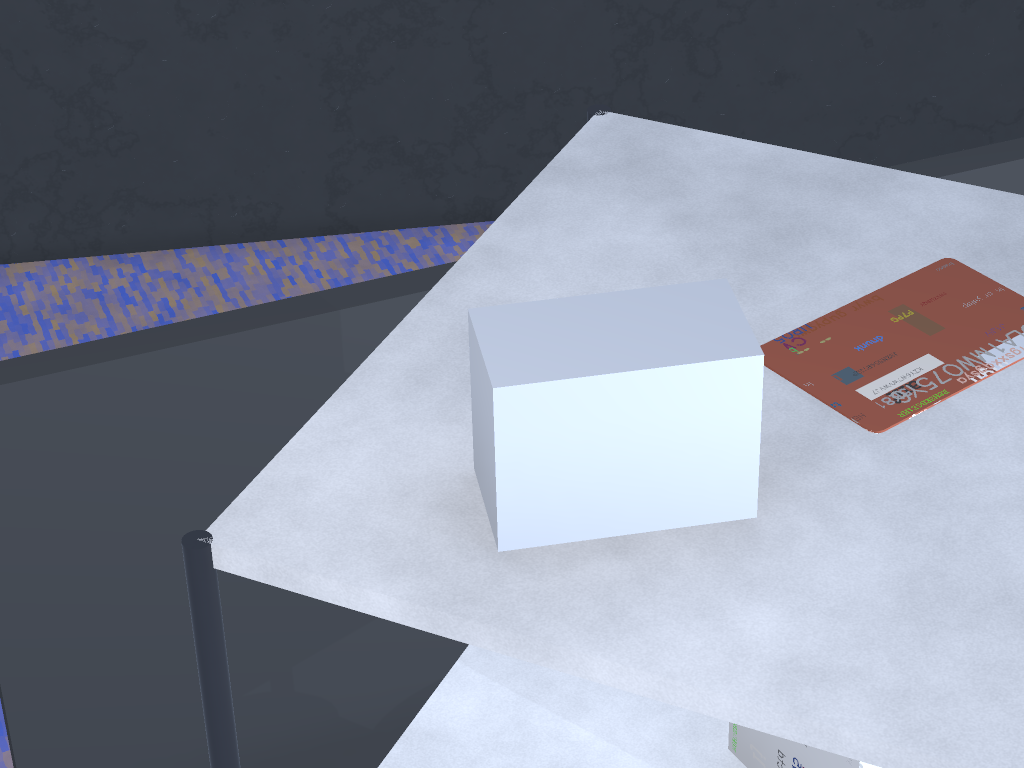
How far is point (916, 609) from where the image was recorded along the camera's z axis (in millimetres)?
604

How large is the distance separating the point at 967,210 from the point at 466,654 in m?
0.233

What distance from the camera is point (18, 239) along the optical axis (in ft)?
10.984

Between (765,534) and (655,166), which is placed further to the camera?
(655,166)

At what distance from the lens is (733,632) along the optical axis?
1.963ft

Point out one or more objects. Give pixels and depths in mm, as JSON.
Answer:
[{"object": "card", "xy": [904, 345], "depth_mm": 703}]

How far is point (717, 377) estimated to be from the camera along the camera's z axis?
1.996ft

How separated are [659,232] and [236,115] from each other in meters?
2.580

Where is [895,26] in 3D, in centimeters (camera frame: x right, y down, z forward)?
(54.4, -50.7, 334.7)

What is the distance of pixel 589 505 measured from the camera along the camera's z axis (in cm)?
62.4

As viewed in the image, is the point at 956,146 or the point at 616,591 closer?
the point at 616,591

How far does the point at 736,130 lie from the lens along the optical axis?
3407 millimetres

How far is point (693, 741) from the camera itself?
2.601 ft

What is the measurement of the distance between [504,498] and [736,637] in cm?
7.1

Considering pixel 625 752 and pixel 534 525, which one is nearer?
pixel 534 525

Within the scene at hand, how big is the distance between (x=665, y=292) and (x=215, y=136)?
272.4 cm

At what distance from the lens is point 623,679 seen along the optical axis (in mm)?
591

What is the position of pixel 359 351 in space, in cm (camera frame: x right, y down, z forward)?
(-7.4, -1.6, 114.2)
